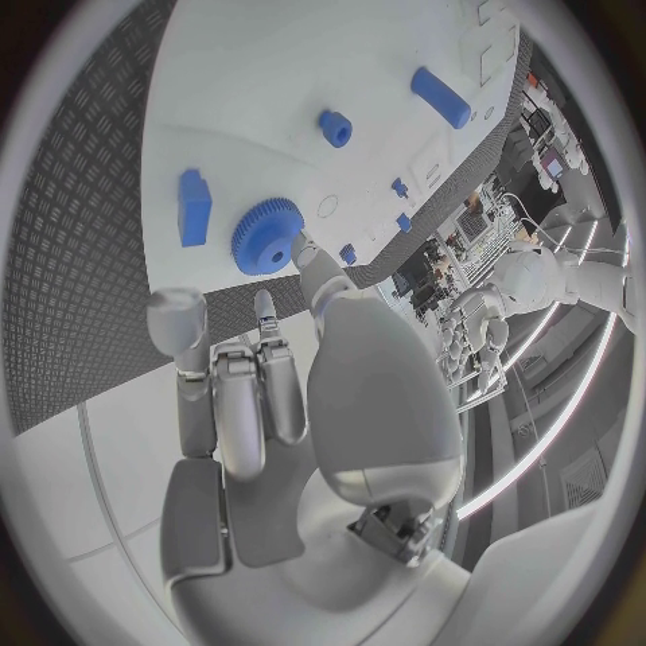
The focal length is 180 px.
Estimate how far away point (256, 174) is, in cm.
9.0
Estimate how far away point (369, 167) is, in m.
0.142
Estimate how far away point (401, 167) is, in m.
0.163
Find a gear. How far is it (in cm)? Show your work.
Pixel: (268, 236)
Edges: (250, 274), (280, 198)
Size in the image = √((280 − 250)² + (274 − 198)²) = 82 px
Actual size ≈ 5.4 cm
Distance = focal length × actual size / size in the image = 180 × 5.4 / 82 = 11.9 cm
